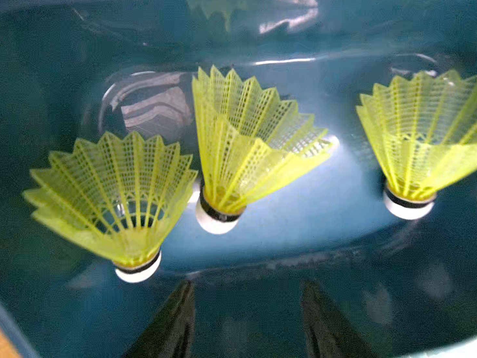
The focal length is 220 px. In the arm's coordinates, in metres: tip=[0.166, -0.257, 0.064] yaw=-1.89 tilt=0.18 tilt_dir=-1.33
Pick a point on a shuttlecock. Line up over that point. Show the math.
Shuttlecock: pixel (112, 194)
Where the gripper would land: (228, 213)
Error right in the picture ≈ -0.063 m
Error up in the picture ≈ 0.027 m
Picture right, in the arm's axes = (cos(yaw), sin(yaw)) = (cos(-1.89), sin(-1.89)) = (-0.314, -0.949)
Picture up, in the arm's axes = (-sin(yaw), cos(yaw)) = (0.949, -0.314)
Move = error right × picture right + error up × picture up = -0.063 × (-0.314, -0.949) + 0.027 × (0.949, -0.314) = (0.045, 0.051) m
Goal = tip + move = (0.166, -0.257) + (0.045, 0.051) = (0.211, -0.206) m
Length of the move = √(0.045² + 0.051²) = 0.068 m
Already lined up (within 0.02 m)? 0.068 ≥ 0.02, so no
